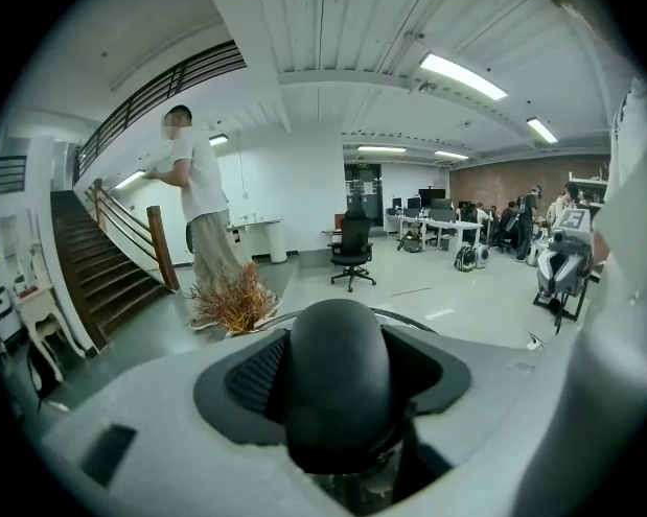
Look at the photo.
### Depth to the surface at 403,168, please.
about 4.6 meters

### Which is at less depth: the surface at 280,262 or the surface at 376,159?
the surface at 280,262

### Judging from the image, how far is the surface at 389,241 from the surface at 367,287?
about 2.8 meters

